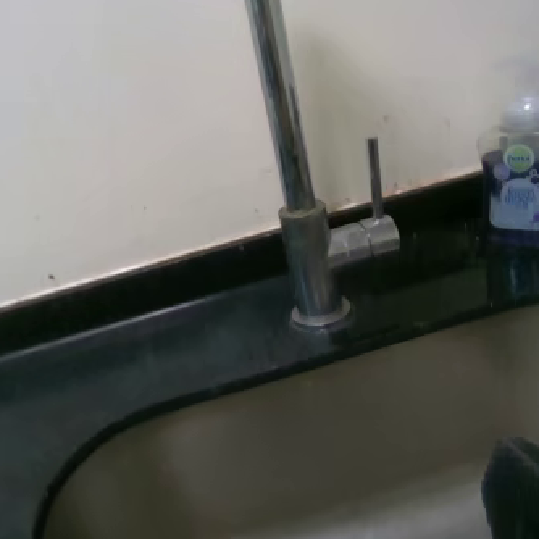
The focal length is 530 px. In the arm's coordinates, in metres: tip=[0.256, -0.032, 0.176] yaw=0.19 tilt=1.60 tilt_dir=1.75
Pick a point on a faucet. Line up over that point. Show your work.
Faucet: at (289, 150)
Going straight down, the gripper lands: below the picture
Gap right in the picture ≈ 0.033 m
Gap up in the picture ≈ 0.321 m
Picture right, in the arm's axes = (cos(yaw), sin(yaw)) = (cos(0.19), sin(0.19)) = (0.982, 0.189)
Picture up, in the arm's axes = (-sin(yaw), cos(yaw)) = (-0.189, 0.982)
Move = gap right × picture right + gap up × picture up = 0.033 × (0.982, 0.189) + 0.321 × (-0.189, 0.982) = (-0.028, 0.321) m
Target = tip + move = (0.256, -0.032) + (-0.028, 0.321) = (0.228, 0.289) m
Length of the move = √((-0.028)² + 0.321²) = 0.322 m
Already lined up (within 0.02 m)? 0.322 ≥ 0.02, so no
